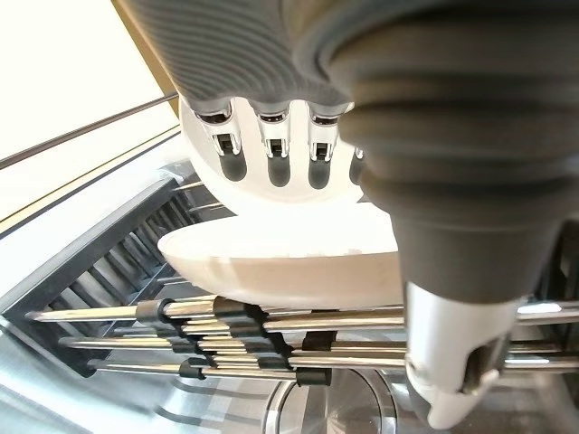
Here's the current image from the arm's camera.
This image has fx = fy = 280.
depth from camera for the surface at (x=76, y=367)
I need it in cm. around 24.9 centimeters
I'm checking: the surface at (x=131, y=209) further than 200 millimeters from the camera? yes
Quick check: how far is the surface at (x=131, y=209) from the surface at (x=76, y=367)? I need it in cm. around 17.1 centimeters
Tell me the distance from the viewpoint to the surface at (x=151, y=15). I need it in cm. around 6.3 centimeters
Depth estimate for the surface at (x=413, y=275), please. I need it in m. around 0.067 meters
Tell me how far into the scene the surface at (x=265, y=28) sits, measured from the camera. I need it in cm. around 6.1 centimeters
